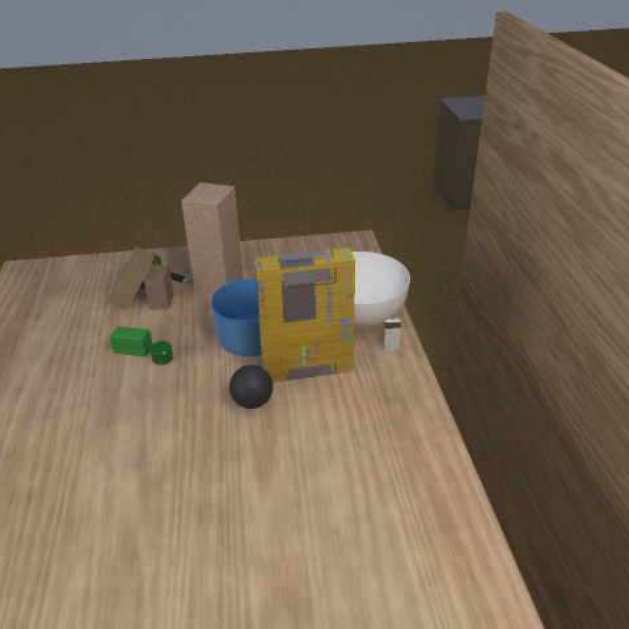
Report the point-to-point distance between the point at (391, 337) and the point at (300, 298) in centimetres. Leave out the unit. 20.5
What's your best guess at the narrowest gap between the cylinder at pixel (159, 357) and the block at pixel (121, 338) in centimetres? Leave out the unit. 1.1
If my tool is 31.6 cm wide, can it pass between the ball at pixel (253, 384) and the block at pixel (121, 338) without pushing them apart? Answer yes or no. No
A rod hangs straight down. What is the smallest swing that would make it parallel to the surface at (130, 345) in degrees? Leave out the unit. 2
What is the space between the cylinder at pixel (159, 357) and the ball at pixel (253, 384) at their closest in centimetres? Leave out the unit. 14.4
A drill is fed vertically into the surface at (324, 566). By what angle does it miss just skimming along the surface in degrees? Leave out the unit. 90
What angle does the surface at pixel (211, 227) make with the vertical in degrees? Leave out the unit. 0
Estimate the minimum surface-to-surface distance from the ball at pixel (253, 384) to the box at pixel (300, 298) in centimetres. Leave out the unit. 1.4
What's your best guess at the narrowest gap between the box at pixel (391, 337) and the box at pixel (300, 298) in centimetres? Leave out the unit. 6.3
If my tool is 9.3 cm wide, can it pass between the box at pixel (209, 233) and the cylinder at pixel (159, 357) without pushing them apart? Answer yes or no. Yes
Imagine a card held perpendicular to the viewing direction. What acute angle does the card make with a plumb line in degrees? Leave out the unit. 36
